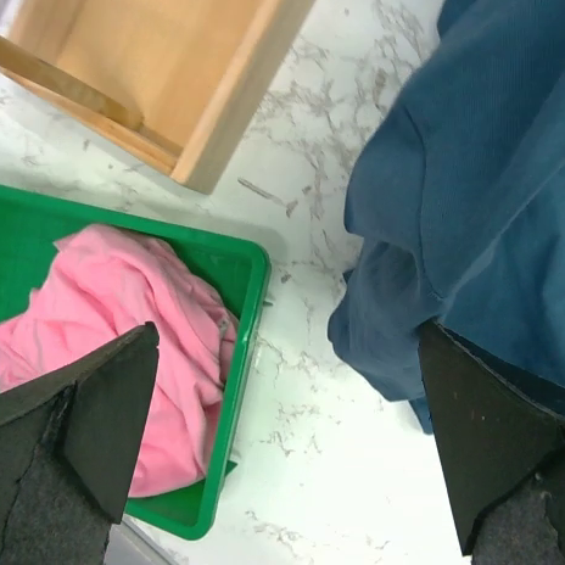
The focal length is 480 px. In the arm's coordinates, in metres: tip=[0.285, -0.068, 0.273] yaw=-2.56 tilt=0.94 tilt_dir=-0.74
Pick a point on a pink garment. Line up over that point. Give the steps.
Pink garment: pixel (113, 279)
Where the gripper would land: (391, 301)
Error right in the image ≈ -0.230 m
Error up in the image ≈ 0.020 m
Image right, in the arm's axes = (cos(yaw), sin(yaw)) = (cos(-2.56), sin(-2.56)) = (-0.836, -0.549)
Image up, in the arm's axes = (-sin(yaw), cos(yaw)) = (0.549, -0.836)
Move = error right × image right + error up × image up = -0.230 × (-0.836, -0.549) + 0.020 × (0.549, -0.836) = (0.203, 0.110) m
New position = tip + move = (0.285, -0.068) + (0.203, 0.110) = (0.488, 0.042) m
Distance to move = √(0.203² + 0.110²) = 0.231 m
Already lined up (within 0.02 m)? 0.231 ≥ 0.02, so no
